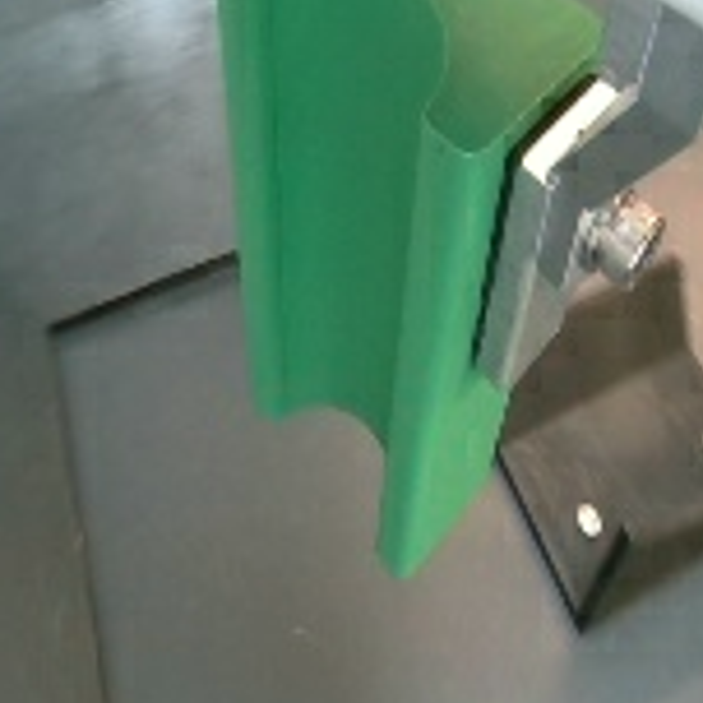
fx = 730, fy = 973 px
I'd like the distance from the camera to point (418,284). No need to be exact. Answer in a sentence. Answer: The distance between the lens and point (418,284) is 13 cm.
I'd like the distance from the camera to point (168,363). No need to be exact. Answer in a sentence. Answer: The distance between the lens and point (168,363) is 40 cm.
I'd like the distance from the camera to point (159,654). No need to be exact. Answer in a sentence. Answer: The distance between the lens and point (159,654) is 33 cm.
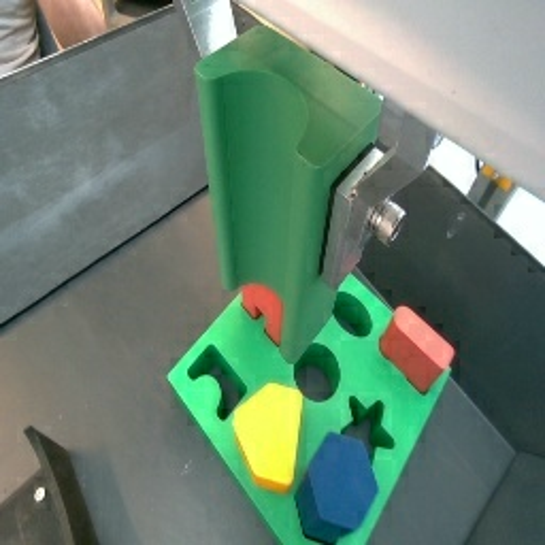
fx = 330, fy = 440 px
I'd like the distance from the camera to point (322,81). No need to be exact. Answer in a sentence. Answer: The distance between the lens and point (322,81) is 12 cm.
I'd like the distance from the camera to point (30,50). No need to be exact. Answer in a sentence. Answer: The distance between the lens and point (30,50) is 73 cm.
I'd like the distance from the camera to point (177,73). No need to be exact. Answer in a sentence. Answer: The distance between the lens and point (177,73) is 53 cm.
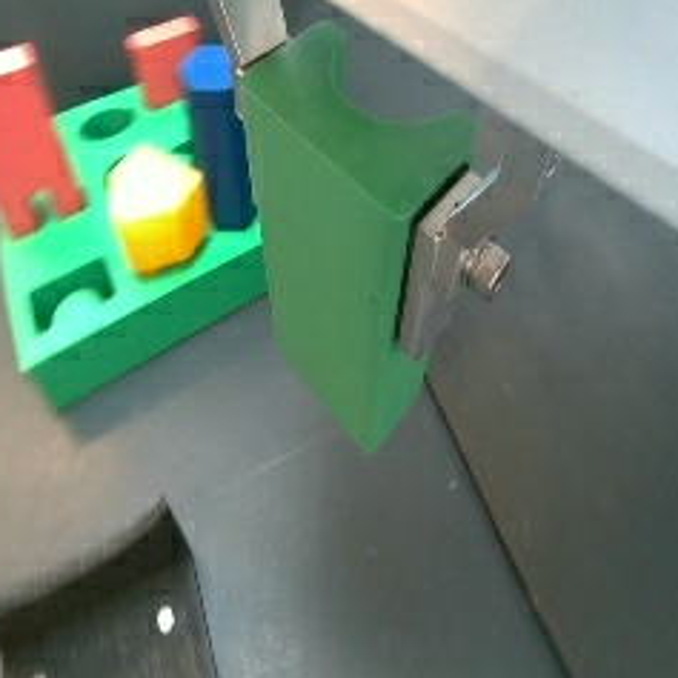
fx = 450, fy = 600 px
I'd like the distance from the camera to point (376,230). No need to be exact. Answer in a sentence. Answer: The distance between the lens and point (376,230) is 11 cm.
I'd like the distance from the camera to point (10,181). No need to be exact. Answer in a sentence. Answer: The distance between the lens and point (10,181) is 34 cm.
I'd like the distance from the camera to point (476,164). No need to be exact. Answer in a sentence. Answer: The distance between the lens and point (476,164) is 10 cm.
